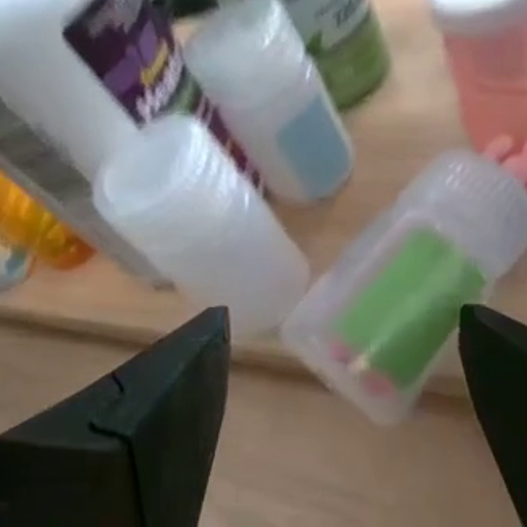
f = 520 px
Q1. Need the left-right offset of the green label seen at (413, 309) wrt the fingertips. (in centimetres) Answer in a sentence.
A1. In the left-right direction, the green label seen at (413, 309) is displaced from the claw by 1.2 centimetres right.

